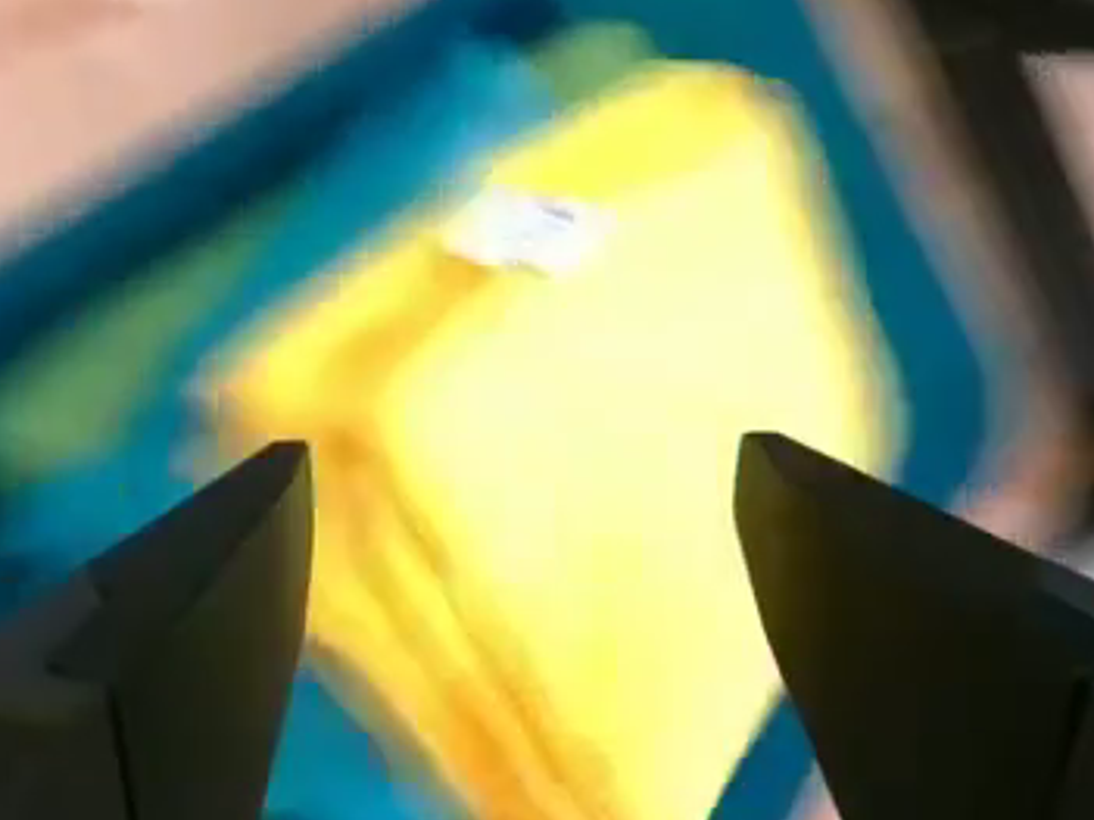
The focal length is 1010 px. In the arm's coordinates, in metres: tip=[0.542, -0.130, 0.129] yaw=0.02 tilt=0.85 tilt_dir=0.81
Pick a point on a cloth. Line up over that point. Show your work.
Cloth: at (525, 375)
Going straight down, the gripper lands at: (107, 501)
Gap right in the picture ≈ 0.034 m
Gap up in the picture ≈ 0.018 m
Picture right, in the arm's axes = (cos(yaw), sin(yaw)) = (cos(0.02), sin(0.02)) = (1.000, 0.020)
Picture up, in the arm's axes = (-sin(yaw), cos(yaw)) = (-0.020, 1.000)
Move = gap right · picture right + gap up · picture up = 0.034 · (1.000, 0.020) + 0.018 · (-0.020, 1.000) = (0.034, 0.019) m
Goal = tip + move = (0.542, -0.130) + (0.034, 0.019) = (0.576, -0.111) m
Length of the move = √(0.034² + 0.019²) = 0.039 m
Already lined up (within 0.02 m)? 0.039 ≥ 0.02, so no
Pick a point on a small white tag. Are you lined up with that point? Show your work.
Small white tag: at (518, 232)
Going straight down, the gripper lands at: (107, 501)
Gap right in the picture ≈ 0.040 m
Gap up in the picture ≈ 0.045 m
Picture right, in the arm's axes = (cos(yaw), sin(yaw)) = (cos(0.02), sin(0.02)) = (1.000, 0.020)
Picture up, in the arm's axes = (-sin(yaw), cos(yaw)) = (-0.020, 1.000)
Move = gap right · picture right + gap up · picture up = 0.040 · (1.000, 0.020) + 0.045 · (-0.020, 1.000) = (0.039, 0.046) m
Goal = tip + move = (0.542, -0.130) + (0.039, 0.046) = (0.581, -0.084) m
Length of the move = √(0.039² + 0.046²) = 0.060 m
Lined up (within 0.02 m)? 0.060 ≥ 0.02, so no
